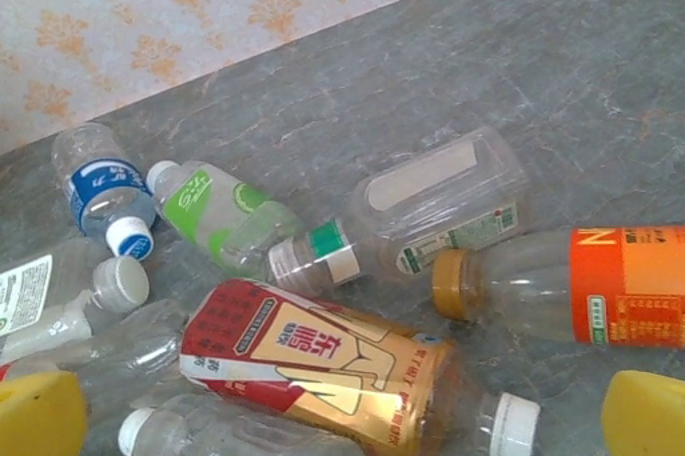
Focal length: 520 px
1. Is the orange-labelled bottle @ [637, 284]'s center x pixel coordinate greater than the blue-labelled bottle @ [107, 186]'s?
Yes
2. Would it be correct to say the blue-labelled bottle @ [107, 186] sits farther from the lens than the orange-labelled bottle @ [637, 284]?
Yes
3. Suppose someone nudged the orange-labelled bottle @ [637, 284] closer to the gripper. In the camera's view, would it shift left or right?
Left
4. An arm moving in from the image's left side grabs the first object it reaches horizontally. Which is it, the green-labelled bottle @ [220, 211] or the red-and-gold labelled bottle @ [323, 367]?
The green-labelled bottle
5. Were the two exactly the same model, which would appear bigger in this gripper's view, the orange-labelled bottle @ [637, 284] or the blue-labelled bottle @ [107, 186]?
The orange-labelled bottle
6. To get the red-and-gold labelled bottle @ [323, 367] sliding toward the blue-labelled bottle @ [107, 186], which side of it do I hit, right or left, camera view?
Right
